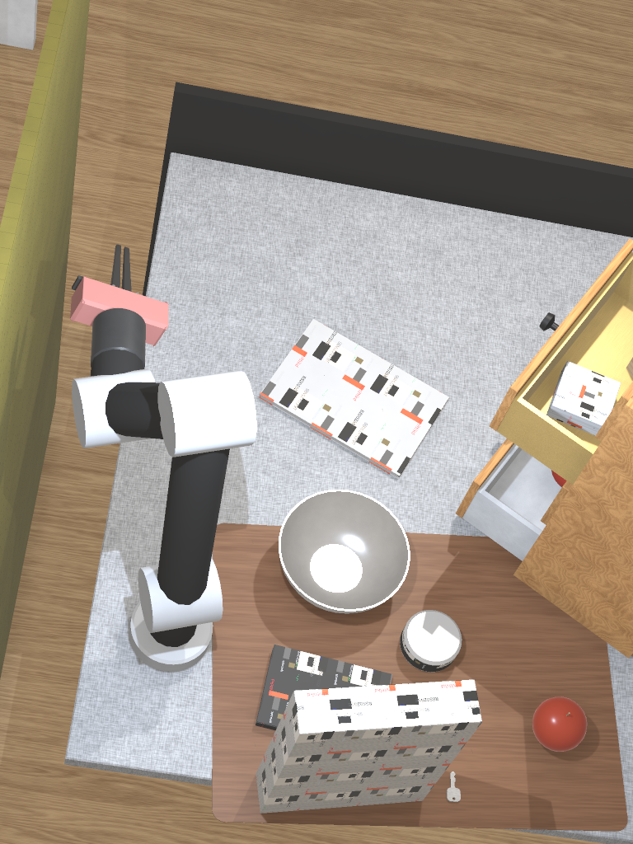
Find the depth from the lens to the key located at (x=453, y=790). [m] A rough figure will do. 2.4 m.
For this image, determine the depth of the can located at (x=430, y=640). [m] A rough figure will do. 2.4 m.
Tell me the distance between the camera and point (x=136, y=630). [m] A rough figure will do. 2.4 m.
